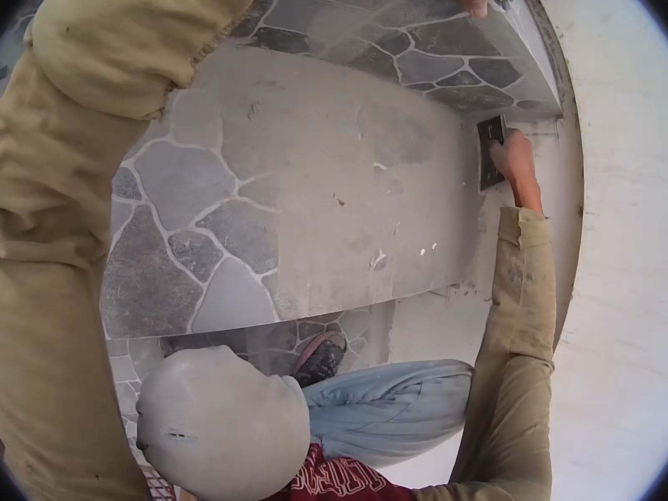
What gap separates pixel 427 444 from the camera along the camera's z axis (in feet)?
1.009

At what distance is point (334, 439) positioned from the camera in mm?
331

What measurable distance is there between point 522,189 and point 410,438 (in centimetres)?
41.1

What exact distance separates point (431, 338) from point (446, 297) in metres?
0.114

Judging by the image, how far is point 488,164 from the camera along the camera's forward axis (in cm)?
40.7

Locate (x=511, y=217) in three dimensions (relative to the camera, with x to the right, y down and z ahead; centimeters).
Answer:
(25.7, -4.8, 30.8)

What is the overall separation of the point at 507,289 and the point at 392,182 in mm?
232

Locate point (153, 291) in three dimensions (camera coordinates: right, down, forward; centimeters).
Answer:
(-19.0, 4.3, 22.2)

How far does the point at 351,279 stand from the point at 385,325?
17.00 inches

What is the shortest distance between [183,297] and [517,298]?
1.380 ft

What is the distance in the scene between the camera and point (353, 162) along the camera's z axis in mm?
326

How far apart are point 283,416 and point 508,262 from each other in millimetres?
348

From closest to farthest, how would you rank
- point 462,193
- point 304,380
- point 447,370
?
point 447,370
point 462,193
point 304,380

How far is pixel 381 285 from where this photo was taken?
38.4 centimetres

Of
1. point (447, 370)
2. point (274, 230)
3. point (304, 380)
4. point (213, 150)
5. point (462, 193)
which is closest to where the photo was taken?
point (213, 150)

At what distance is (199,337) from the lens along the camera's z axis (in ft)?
1.418

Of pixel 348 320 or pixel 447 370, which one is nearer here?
pixel 447 370

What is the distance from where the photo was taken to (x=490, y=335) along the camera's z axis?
0.306m

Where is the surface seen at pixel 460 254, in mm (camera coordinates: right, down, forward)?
(269, 8, 505)

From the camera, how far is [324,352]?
0.584 meters

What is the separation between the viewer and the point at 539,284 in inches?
10.52

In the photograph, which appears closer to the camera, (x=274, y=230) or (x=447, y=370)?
(x=274, y=230)

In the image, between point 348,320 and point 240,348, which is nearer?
point 240,348
